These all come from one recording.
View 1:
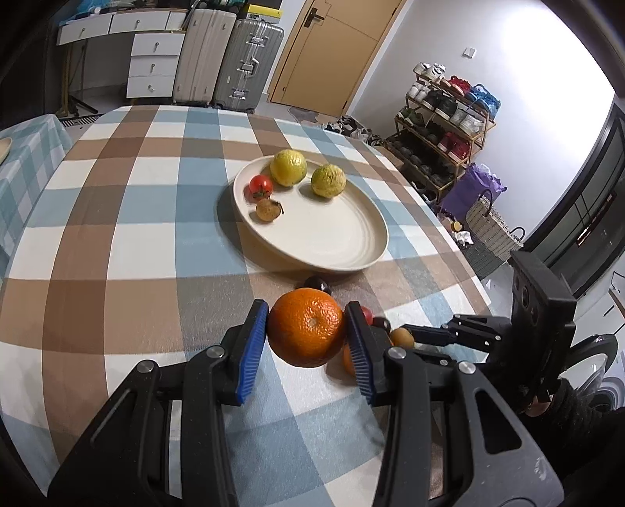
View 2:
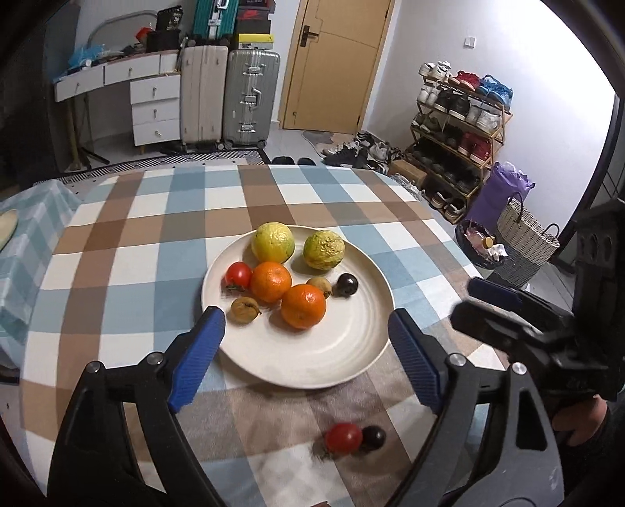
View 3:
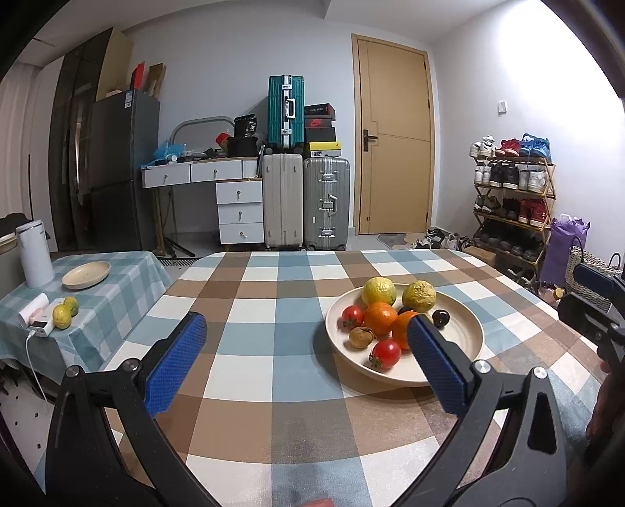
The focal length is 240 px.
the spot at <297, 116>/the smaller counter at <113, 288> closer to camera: the smaller counter at <113, 288>
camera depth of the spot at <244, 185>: 191 cm
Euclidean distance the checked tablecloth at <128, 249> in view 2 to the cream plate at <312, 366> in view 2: 31 cm
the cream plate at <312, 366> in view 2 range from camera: 23 cm
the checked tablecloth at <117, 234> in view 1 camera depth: 21 cm
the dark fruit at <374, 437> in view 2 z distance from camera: 17 cm
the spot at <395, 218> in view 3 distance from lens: 305 cm
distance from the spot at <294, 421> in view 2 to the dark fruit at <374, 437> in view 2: 8 cm
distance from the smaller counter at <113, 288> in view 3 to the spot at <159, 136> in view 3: 244 cm
